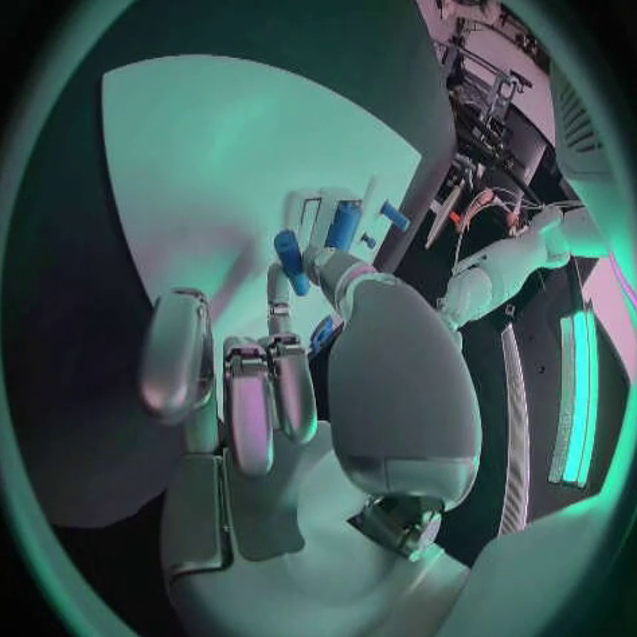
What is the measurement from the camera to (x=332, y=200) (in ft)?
0.46

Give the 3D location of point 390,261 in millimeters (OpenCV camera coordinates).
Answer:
(238, -151, 563)

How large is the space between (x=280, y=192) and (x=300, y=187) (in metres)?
0.02

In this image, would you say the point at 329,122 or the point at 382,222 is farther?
the point at 382,222

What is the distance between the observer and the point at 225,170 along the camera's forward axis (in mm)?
79

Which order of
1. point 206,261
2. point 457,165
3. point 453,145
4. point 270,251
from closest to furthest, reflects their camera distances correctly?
1. point 206,261
2. point 270,251
3. point 453,145
4. point 457,165

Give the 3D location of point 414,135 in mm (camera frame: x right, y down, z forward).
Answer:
(142, -215, 192)

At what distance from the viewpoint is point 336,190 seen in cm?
15.7

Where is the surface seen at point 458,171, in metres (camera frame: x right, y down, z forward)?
(1.106, -0.924, 0.992)

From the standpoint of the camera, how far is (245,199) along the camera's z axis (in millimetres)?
100

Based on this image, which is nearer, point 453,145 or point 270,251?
point 270,251

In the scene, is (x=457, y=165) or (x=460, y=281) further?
(x=457, y=165)

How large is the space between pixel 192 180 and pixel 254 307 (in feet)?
0.37

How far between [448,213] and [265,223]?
169.0 centimetres

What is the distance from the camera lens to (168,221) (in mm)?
70

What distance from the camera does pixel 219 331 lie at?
0.15 m

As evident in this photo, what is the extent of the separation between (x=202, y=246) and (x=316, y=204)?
0.09 metres

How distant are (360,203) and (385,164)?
0.08 meters

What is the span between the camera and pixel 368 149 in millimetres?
151

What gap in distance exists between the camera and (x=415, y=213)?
0.45m

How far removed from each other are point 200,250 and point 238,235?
0.03 m

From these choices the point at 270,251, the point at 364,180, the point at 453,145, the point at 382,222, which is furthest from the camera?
the point at 453,145

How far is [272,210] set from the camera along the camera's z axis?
121mm
